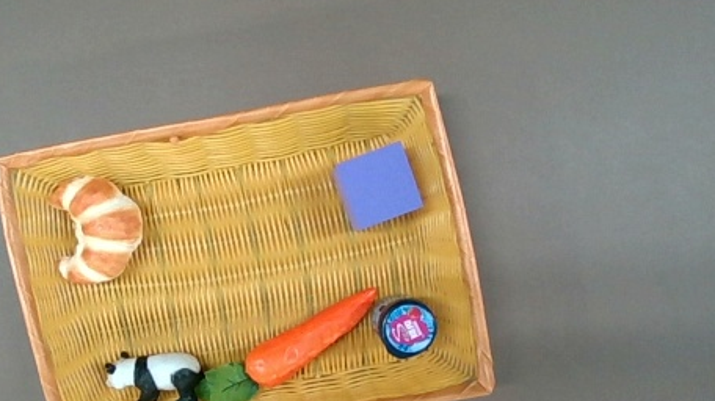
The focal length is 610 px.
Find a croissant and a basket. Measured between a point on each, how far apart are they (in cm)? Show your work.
Croissant: pixel (107, 218), depth ≈ 54.1 cm
Basket: pixel (250, 246), depth ≈ 58.9 cm
Gap in the image plane ≈ 12.5 cm
Depth gap = 58.9 - 54.1 = 4.8 cm
Distance = sqrt(gap in the image plane^2 + depth gap^2) = sqrt(12.5^2 + 4.8^2) = 13.4 cm
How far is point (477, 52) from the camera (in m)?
0.580
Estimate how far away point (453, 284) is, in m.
0.545
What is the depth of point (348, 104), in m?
0.529
